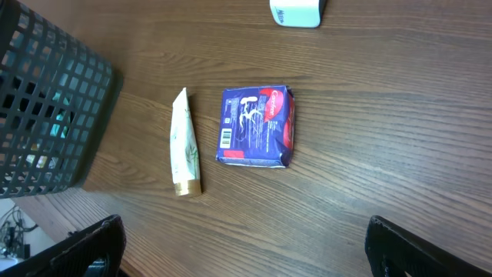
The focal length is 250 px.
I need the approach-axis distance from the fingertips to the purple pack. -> The purple pack is 28.1 centimetres ahead.
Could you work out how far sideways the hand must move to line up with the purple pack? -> It's 1.7 centimetres to the right.
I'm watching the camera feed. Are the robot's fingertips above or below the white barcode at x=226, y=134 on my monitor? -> The robot's fingertips appear below the white barcode at x=226, y=134 in the 2D image.
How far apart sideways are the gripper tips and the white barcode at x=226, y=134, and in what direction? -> About 3.1 centimetres to the left, I think.
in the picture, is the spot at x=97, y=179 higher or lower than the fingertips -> In the picture, the spot at x=97, y=179 appears higher than the fingertips.
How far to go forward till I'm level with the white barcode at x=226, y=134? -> The white barcode at x=226, y=134: 31.4 centimetres.
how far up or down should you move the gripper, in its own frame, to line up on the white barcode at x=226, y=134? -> Go 9.9 centimetres down.
